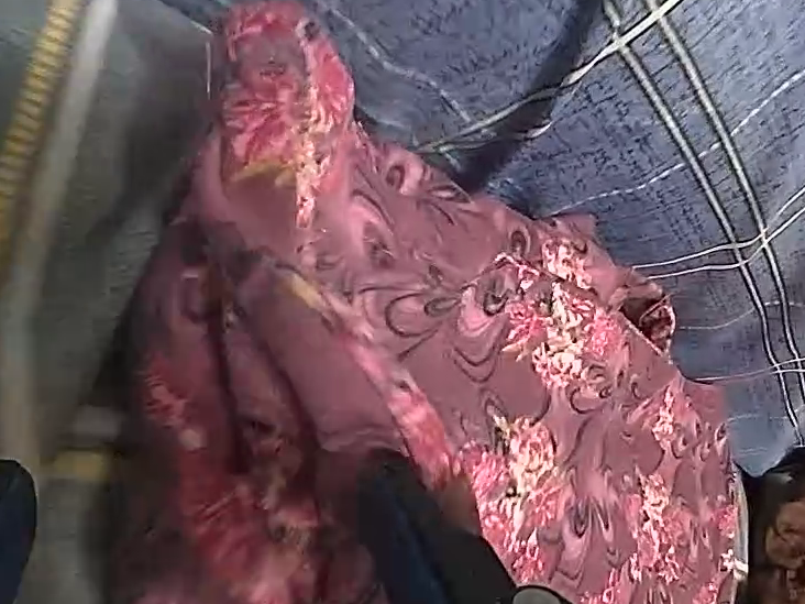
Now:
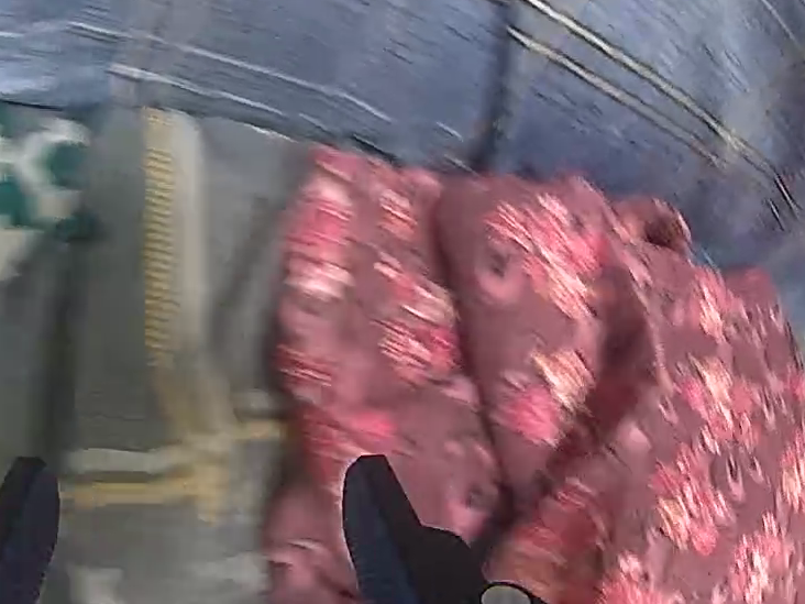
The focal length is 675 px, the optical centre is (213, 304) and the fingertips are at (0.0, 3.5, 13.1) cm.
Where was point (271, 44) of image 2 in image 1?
out of view
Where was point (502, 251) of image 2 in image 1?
[480, 287]
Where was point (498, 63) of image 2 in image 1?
[563, 36]
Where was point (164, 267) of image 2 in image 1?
[5, 179]
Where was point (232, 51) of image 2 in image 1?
out of view
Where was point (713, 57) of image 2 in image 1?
[788, 134]
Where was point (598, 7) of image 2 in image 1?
[703, 19]
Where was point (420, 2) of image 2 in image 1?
out of view
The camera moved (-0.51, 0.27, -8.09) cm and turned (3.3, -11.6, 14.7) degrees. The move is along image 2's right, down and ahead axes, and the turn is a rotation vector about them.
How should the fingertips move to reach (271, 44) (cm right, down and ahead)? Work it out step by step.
Match in image 1: out of view, so can't triangulate
Depth ≈ 19.3 cm
Right of the camera ≈ 1.7 cm
Down from the camera ≈ -7.9 cm
From the fingertips = (right, down, depth) − fingertips = (1.7, -7.9, 19.3) − (0.0, 3.5, 13.1) = (1.7, -11.4, 6.2) cm
Is that point where the fingertips would close? no
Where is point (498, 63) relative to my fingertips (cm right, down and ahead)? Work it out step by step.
Match in image 1: (563, 36)
Lens distortion: noticeable, but triangulation still works here
With the camera's turn undone = (563, 36) rotated by (-3.3, 11.6, -14.7) degrees = (657, -56)
Parallax in x = 657 − 498 = 159 px
Pixels from centre = 657 − 213 = 444 px
Depth = (focal length × move right − pixels from centre × move ahead) / parallax = (675 × (-0.51) − 444 × (-8.09)) / 159 = (-344.25 − (-3591.96)) / 159 = 3247.71 / 159 = 20.4 cm
Right of the camera ≈ 9.7 cm
Down from the camera ≈ -8.2 cm
From the fingertips = (right, down, depth) − fingertips = (9.7, -8.2, 20.4) − (0.0, 3.5, 13.1) = (9.7, -11.7, 7.3) cm
Is that point where the fingertips would close? no
